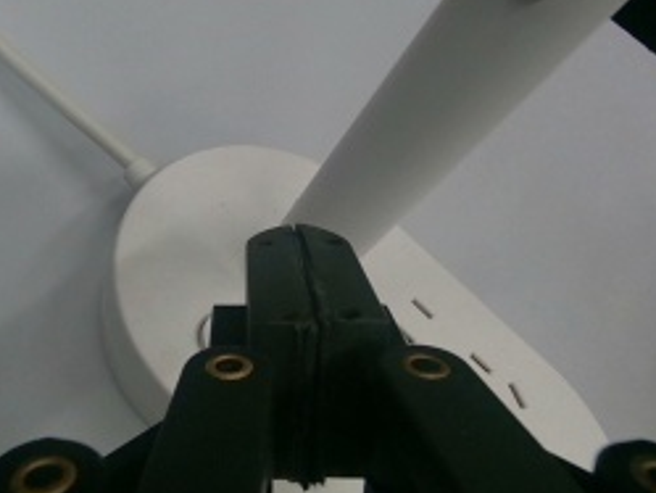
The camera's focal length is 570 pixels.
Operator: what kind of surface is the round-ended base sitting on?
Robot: a plain, pale surface
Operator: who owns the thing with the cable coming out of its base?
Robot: can't tell from the photo
Operator: What is the distance between the camera and pixel [277, 106] in centimeters? Return JSON.
Robot: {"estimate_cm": 25.1}
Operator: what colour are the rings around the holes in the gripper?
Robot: They're a brassy gold colour.
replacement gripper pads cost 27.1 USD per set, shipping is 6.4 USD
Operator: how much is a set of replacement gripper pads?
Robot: A set of replacement gripper pads costs 27.1 USD.
